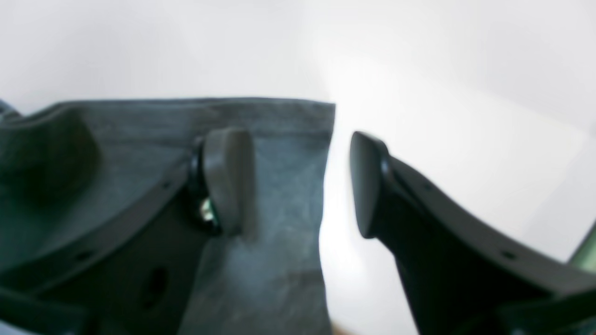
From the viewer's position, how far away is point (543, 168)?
160 millimetres

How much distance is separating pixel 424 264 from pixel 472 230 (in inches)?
0.64

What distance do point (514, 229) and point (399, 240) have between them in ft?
0.50

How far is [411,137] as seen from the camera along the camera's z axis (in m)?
0.13

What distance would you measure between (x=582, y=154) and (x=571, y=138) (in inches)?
0.80

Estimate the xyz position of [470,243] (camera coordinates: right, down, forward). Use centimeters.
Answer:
(3.7, 1.6, 5.5)

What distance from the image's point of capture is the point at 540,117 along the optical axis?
0.14m

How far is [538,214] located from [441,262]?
0.569 feet

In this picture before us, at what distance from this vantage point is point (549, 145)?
0.507 ft

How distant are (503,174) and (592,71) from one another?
7.5cm

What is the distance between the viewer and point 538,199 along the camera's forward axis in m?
0.17

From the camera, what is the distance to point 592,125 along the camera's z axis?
157 millimetres

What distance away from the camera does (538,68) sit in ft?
0.44

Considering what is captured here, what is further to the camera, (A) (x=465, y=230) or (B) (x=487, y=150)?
(B) (x=487, y=150)

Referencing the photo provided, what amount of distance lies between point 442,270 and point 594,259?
0.883 ft

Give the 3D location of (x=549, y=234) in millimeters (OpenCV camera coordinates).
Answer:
(187, 49, 187)

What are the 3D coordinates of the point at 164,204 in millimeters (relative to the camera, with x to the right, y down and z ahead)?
(-37, 10, 70)

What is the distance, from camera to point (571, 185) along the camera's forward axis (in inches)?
6.81

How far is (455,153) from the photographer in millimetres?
140
